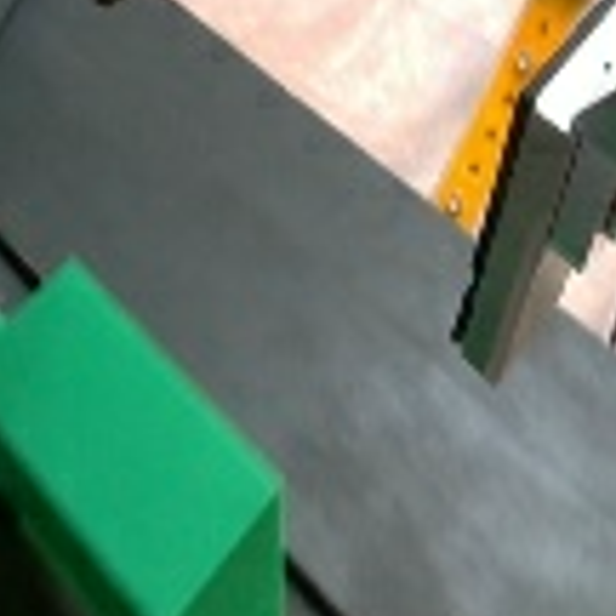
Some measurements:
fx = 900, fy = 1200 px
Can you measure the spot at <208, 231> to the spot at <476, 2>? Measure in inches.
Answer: About 9.3 in.
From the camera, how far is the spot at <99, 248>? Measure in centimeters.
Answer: About 50.4 cm.
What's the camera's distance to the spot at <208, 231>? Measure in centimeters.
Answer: I'd estimate 51.6 cm.
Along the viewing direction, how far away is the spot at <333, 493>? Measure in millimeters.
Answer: Looks like 435 mm.
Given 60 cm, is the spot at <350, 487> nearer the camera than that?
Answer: Yes.
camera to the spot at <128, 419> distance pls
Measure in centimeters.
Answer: Approximately 16.9 cm.
